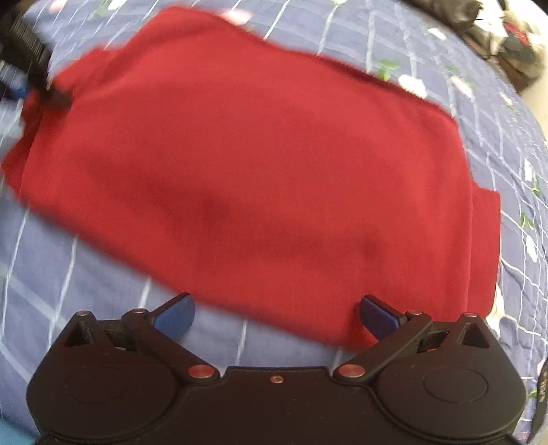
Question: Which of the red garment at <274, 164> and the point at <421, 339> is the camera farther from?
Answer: the red garment at <274, 164>

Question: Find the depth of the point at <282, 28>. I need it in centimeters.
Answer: Looks like 24.1 cm.

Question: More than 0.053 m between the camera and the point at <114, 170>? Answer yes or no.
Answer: yes

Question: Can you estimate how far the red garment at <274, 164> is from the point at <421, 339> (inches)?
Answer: About 5.0 in, straight-line.

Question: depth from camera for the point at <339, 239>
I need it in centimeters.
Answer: 15.6 cm from the camera.

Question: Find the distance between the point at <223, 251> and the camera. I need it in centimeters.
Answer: Its depth is about 14.4 cm.

